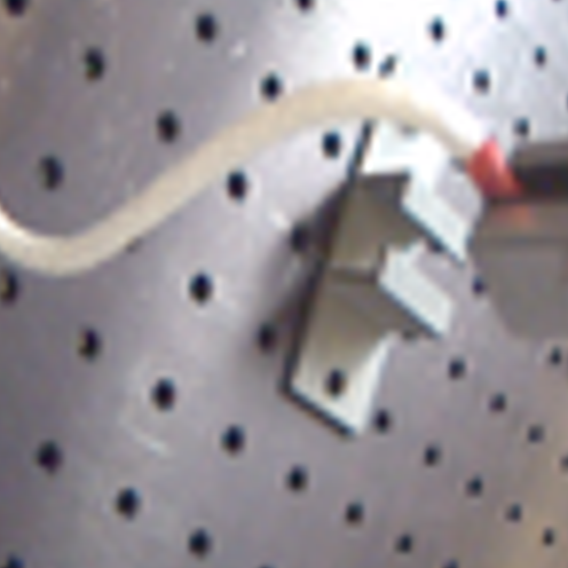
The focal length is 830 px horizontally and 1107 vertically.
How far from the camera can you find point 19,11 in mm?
218

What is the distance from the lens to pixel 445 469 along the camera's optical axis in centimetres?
27.9

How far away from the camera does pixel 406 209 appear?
9.06 inches

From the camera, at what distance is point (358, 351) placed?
0.829 feet

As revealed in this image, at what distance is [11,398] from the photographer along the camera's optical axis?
0.198m

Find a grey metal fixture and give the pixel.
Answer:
(382,319)

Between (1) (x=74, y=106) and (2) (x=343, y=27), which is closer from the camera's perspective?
(1) (x=74, y=106)

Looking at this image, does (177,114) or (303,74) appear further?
(303,74)

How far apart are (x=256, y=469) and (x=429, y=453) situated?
0.073 metres

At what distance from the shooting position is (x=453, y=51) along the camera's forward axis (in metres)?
0.276

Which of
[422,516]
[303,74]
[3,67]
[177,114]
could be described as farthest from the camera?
[422,516]

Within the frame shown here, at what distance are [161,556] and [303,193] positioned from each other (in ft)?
0.290

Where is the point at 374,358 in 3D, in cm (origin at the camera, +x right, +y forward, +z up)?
(2.8, 25.6, -1.8)

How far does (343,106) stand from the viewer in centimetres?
14.5

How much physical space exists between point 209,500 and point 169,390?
26 mm

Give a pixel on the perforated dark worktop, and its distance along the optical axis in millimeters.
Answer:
[145,556], 219 millimeters

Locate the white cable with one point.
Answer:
(193, 193)

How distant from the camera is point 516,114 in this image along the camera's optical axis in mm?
295

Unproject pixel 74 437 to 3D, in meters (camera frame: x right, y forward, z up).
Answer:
(-0.054, 0.208, -0.030)

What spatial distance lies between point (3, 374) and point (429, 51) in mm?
158
